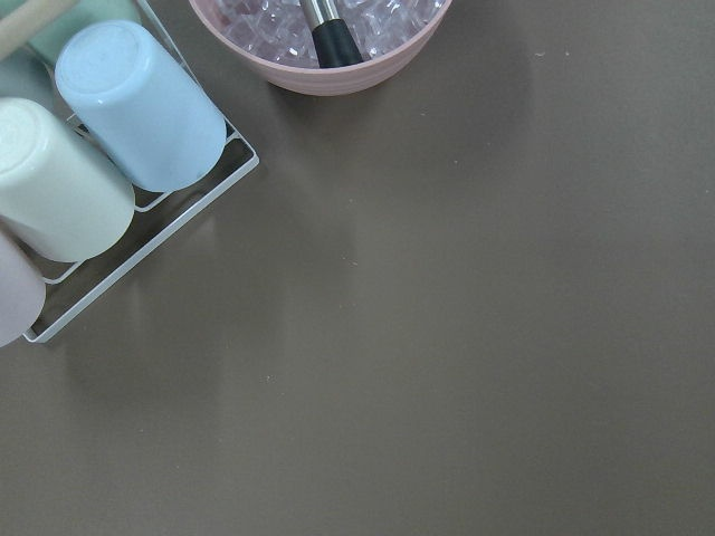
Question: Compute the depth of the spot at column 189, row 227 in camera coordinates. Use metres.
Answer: 0.422

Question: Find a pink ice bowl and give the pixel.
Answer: column 325, row 79

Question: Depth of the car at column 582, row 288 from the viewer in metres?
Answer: Not in view

